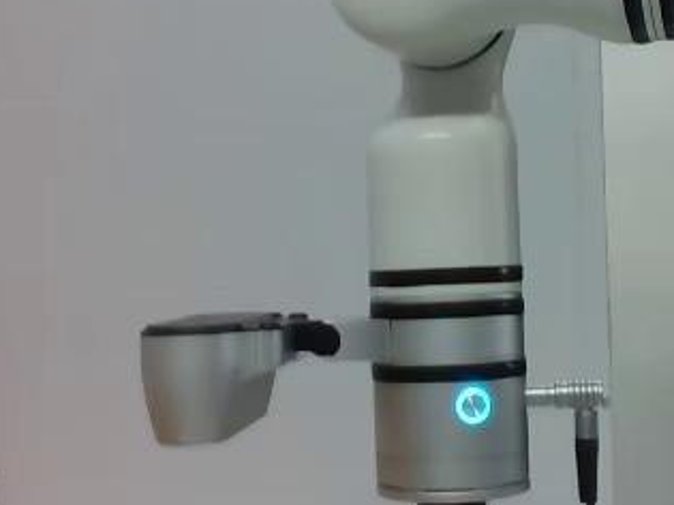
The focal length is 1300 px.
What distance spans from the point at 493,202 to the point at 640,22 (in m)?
0.10

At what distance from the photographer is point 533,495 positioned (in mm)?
817

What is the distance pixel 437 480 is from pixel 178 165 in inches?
13.90

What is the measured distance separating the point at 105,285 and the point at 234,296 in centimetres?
8.2

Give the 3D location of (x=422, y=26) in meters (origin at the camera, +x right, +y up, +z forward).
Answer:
(0.034, 0.091, 0.520)

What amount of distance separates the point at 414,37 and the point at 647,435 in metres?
2.19

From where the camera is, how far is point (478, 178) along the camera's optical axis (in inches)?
21.47

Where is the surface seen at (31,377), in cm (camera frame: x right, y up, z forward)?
(-19.3, -7.9, 85.8)

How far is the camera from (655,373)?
2.57 meters

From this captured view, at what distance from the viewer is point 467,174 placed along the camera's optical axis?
0.54 meters

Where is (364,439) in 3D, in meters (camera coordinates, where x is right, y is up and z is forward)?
(0.018, -0.119, 0.830)

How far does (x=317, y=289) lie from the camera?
0.82 metres

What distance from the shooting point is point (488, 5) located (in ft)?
1.68

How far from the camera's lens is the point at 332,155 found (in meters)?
0.81

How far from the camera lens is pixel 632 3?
49.0 centimetres

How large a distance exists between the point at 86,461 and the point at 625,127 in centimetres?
186.8

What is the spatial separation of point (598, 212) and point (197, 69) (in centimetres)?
26.4

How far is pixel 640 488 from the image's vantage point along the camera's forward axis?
102.54 inches
